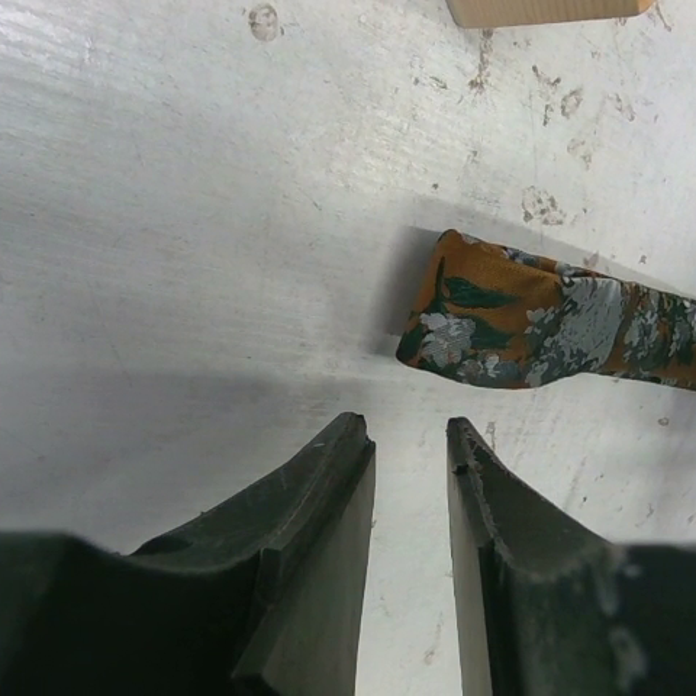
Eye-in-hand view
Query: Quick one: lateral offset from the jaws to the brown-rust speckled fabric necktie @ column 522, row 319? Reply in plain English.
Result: Roughly 3.2 centimeters right for the brown-rust speckled fabric necktie @ column 522, row 319.
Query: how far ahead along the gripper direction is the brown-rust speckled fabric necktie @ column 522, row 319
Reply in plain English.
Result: Approx. 4.0 centimeters.
